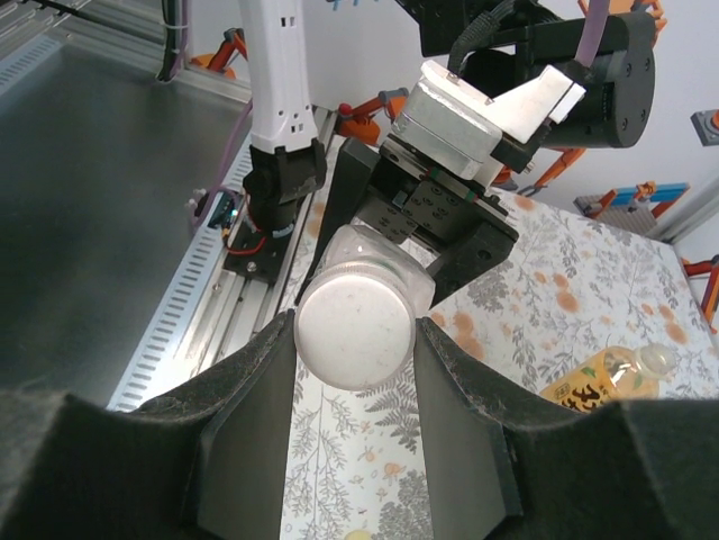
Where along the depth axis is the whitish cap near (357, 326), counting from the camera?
About 13.8 cm.

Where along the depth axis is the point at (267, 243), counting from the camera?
About 59.3 cm.

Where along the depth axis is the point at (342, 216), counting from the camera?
About 26.2 cm.

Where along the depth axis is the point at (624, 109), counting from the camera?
About 23.0 cm.

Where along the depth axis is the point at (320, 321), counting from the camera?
About 13.8 cm.

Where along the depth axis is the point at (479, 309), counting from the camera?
About 64.1 cm.

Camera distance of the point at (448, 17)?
About 25.9 cm.

